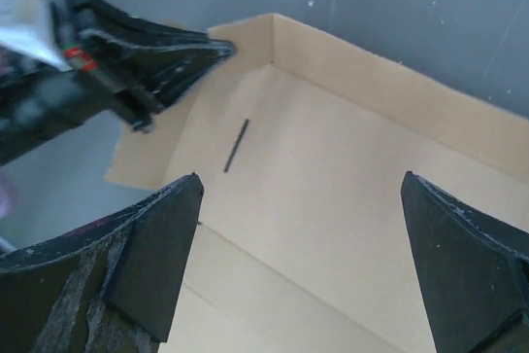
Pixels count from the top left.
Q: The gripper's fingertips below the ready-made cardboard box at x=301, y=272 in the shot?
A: no
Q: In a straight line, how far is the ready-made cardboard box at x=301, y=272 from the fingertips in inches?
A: 9.4 inches
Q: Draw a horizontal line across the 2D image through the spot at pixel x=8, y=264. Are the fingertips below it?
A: no
